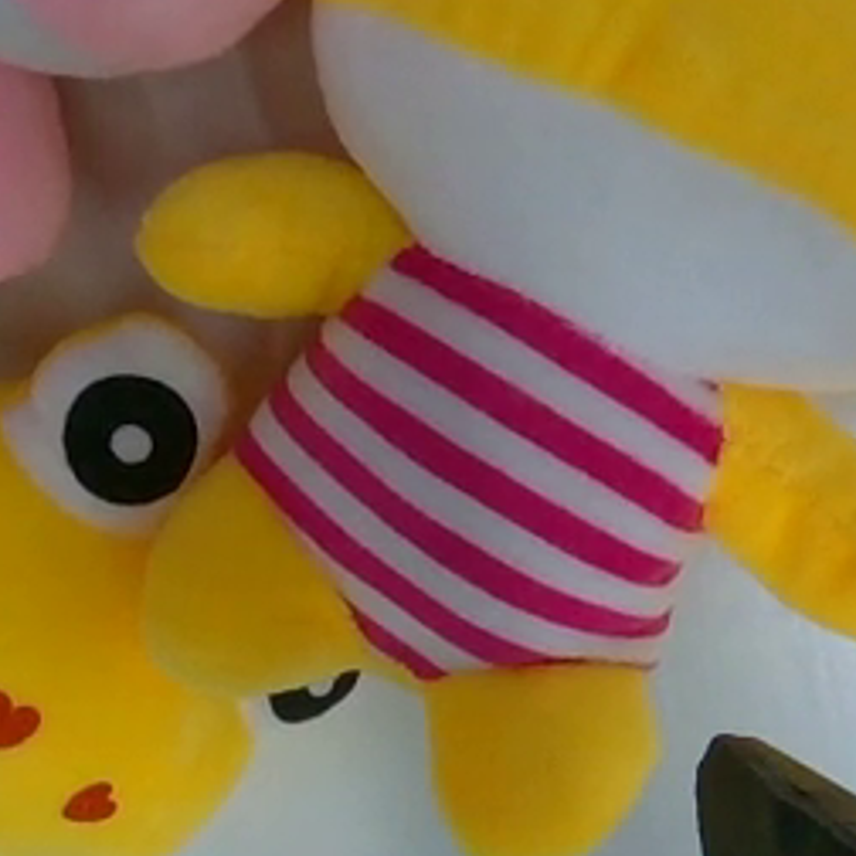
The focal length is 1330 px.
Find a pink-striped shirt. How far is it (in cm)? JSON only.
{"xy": [511, 450], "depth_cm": 20.4}
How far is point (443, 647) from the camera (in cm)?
22.0
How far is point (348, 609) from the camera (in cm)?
22.3
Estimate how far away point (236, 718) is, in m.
0.264
